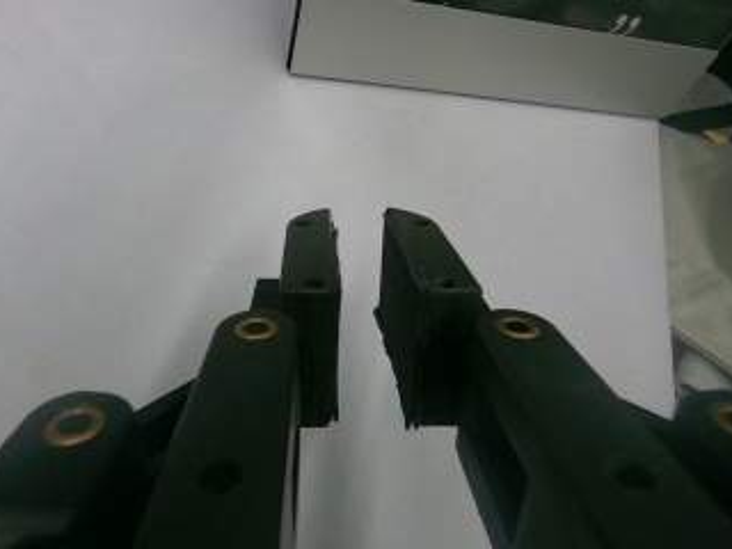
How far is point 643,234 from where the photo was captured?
0.186 metres

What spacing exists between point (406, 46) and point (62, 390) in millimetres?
144

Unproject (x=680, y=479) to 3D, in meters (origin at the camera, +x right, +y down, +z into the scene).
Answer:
(0.024, 0.016, 0.040)

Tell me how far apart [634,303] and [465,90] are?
0.094 m

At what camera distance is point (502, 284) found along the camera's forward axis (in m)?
0.154

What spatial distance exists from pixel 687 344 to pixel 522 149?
0.335 ft

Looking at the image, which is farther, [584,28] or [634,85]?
[634,85]

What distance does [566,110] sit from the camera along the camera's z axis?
20.3 cm

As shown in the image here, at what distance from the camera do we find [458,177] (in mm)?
170

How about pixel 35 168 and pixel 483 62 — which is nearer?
pixel 35 168

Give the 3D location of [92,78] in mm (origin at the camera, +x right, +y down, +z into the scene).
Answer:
(-82, -59, 142)

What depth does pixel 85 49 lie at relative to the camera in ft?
0.479

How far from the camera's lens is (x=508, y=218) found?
0.169m

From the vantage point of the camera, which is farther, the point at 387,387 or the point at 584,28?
the point at 584,28

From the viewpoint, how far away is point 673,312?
21.5 cm

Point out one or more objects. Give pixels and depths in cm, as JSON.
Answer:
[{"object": "silver box", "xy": [492, 58], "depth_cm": 17.7}]

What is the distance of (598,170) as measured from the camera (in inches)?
7.61

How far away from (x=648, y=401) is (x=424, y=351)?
117 mm
